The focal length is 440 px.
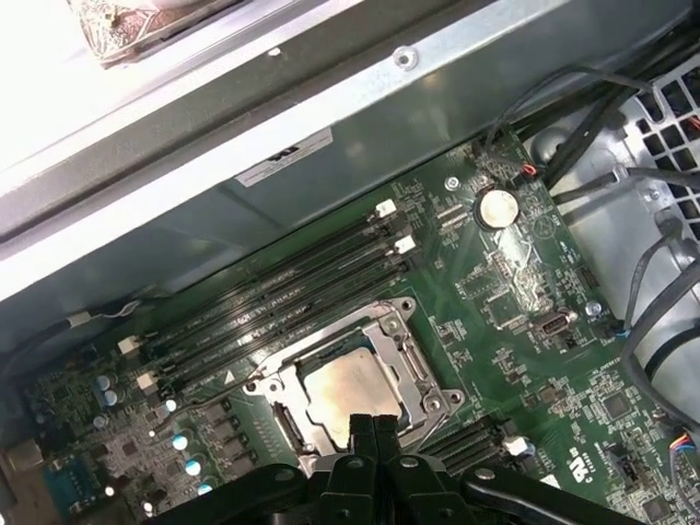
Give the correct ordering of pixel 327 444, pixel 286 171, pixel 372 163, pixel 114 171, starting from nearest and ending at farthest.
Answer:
pixel 114 171 → pixel 286 171 → pixel 372 163 → pixel 327 444

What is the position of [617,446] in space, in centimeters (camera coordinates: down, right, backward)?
(9.6, 14.4, -22.9)

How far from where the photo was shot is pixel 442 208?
233mm

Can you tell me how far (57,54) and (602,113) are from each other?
1.057 feet

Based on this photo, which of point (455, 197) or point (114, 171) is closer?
point (114, 171)

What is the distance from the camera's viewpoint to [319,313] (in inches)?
9.11

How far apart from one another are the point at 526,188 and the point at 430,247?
0.200 feet

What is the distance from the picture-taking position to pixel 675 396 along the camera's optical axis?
0.795 feet

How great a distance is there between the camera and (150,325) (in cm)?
23.2

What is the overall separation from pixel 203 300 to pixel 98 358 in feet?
0.22

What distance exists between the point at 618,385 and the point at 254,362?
195 millimetres

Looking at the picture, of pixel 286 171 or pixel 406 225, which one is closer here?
pixel 286 171

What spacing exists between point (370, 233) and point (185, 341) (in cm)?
11.4

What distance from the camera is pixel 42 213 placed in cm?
8.4

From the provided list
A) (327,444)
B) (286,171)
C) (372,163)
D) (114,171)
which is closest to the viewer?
(114,171)

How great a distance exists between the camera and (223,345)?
0.23 m

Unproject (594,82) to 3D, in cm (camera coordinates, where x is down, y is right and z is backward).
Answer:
(-10.6, 14.1, -24.6)

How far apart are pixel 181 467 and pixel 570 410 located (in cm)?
21.1

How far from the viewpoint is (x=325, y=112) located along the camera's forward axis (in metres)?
0.09

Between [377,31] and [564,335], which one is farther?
[564,335]

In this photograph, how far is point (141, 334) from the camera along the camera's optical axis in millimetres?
227

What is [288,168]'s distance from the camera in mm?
136

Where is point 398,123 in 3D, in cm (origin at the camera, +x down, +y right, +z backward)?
(-4.9, 1.7, -14.7)
